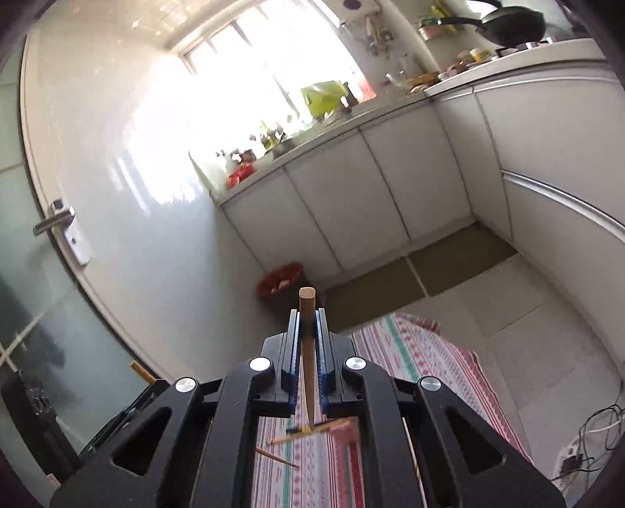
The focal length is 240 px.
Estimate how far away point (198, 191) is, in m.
1.079
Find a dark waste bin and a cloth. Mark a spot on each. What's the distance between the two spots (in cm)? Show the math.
Dark waste bin: pixel (278, 290), depth ≈ 107.4 cm
Cloth: pixel (406, 344), depth ≈ 52.0 cm
Gap across the image ≈ 37.6 cm
Depth gap = 107.4 − 52.0 = 55.4 cm
Total distance = √(gap across the image² + depth gap²) = √(37.6² + 55.4²) = 67.0 cm
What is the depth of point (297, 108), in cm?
149.5
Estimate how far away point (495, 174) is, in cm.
68.0
